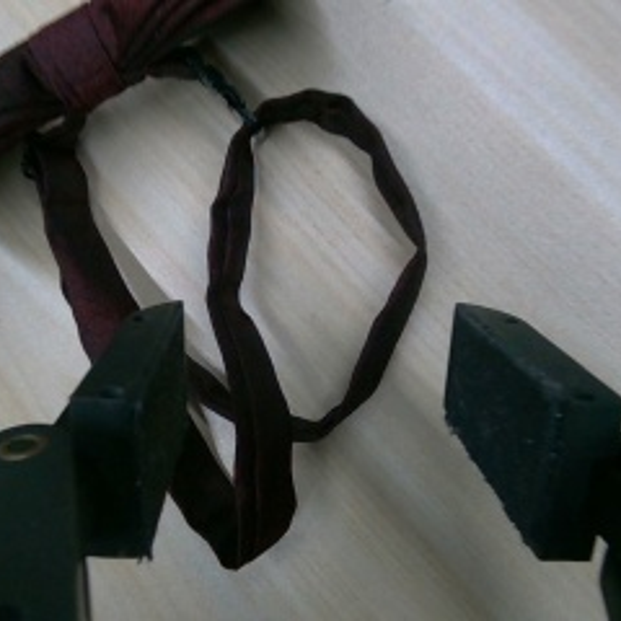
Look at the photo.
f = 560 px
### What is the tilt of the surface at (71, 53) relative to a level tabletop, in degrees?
18

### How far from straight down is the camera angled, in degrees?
7

